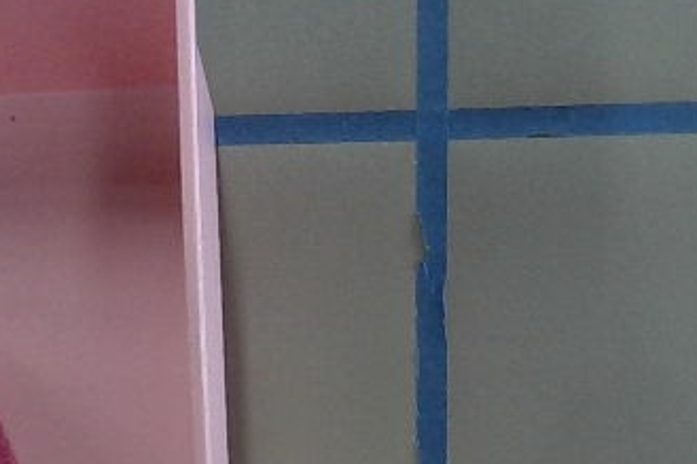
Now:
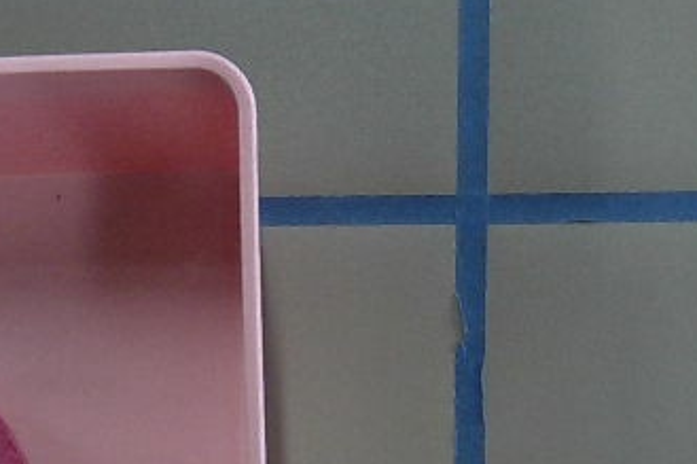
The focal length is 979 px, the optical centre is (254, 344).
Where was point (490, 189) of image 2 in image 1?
[450, 104]
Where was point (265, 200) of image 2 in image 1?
[222, 117]
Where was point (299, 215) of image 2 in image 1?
[257, 133]
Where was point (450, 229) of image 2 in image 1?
[409, 146]
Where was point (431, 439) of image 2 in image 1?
[392, 360]
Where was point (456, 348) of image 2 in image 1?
[417, 267]
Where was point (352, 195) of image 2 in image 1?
[311, 113]
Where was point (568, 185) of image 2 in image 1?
[530, 98]
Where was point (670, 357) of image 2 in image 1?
[634, 272]
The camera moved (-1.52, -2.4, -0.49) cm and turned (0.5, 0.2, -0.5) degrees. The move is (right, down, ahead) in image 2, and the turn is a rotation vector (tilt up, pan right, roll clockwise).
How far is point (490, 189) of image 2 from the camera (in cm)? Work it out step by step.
Match in image 1: (450, 104)
Lens distortion: small
Corrected for the turn = (450, 104) rotated by (-0.5, -0.2, 0.5) degrees = (448, 115)
Shift in y = 115 − 189 = -74 px
Pixels from centre = 115 − 344 = -229 px
Depth = (focal length × move down − pixels from centre × move ahead) ÷ shift = (979 × (-2.4) − (-229) × (-0.49)) ÷ (-74) = (-2349.6 − 112.21) ÷ (-74) = -2461.81 ÷ (-74) = 33.3 cm
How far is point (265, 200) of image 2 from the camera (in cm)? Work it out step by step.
Match in image 1: (222, 117)
Lens distortion: small
Corrected for the turn = (222, 117) rotated by (-0.5, -0.2, 0.5) degrees = (221, 126)
Shift in y = 126 − 200 = -74 px
Pixels from centre = 126 − 344 = -218 px
Depth = (focal length × move down − pixels from centre × move ahead) ÷ shift = (979 × (-2.4) − (-218) × (-0.49)) ÷ (-74) = (-2349.6 − 106.82) ÷ (-74) = -2456.42 ÷ (-74) = 33.2 cm
